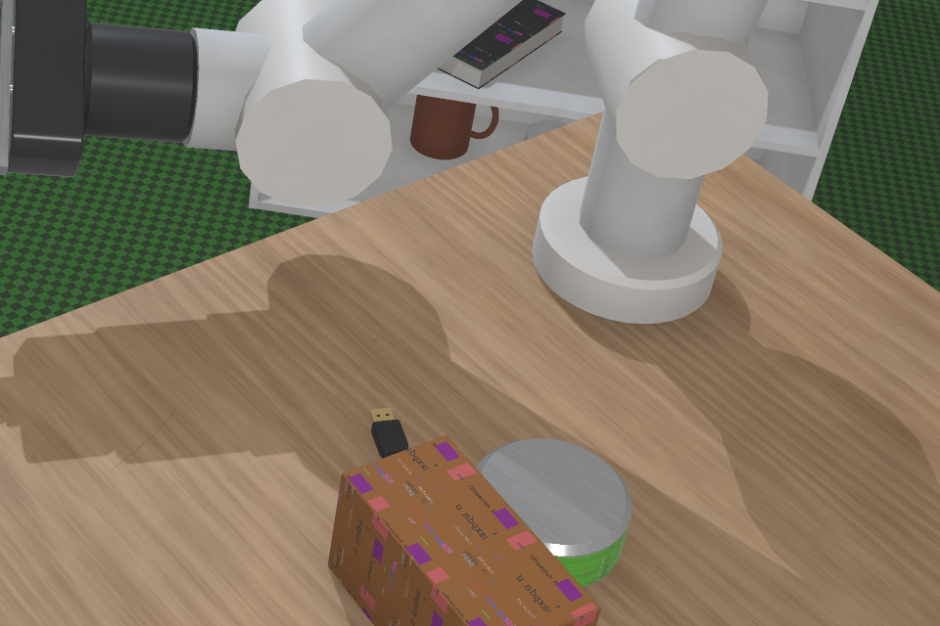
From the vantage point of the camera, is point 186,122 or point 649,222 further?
point 649,222

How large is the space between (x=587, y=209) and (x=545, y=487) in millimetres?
233

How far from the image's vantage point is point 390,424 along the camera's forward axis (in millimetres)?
1007

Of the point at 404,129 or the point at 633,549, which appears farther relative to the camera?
the point at 404,129

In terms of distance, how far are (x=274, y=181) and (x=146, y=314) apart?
0.11 m

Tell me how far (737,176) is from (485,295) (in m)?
0.24

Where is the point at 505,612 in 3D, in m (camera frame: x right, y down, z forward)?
(0.016, 0.137, 0.836)

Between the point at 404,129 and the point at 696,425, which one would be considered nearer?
the point at 696,425

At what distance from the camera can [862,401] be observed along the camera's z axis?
1.10 meters

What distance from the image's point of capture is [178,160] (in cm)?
262.8

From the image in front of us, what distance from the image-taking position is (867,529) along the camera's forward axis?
3.326 feet

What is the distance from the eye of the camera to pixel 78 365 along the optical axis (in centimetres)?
101.9

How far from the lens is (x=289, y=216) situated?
101.06 inches

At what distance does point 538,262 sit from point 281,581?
30.8 centimetres

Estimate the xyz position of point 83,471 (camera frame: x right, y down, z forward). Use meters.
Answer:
(-0.202, 0.083, 0.957)

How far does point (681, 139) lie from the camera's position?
1042 mm

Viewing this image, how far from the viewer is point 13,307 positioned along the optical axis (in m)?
2.33

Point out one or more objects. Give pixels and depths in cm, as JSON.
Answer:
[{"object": "USB stick", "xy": [387, 432], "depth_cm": 100.2}]
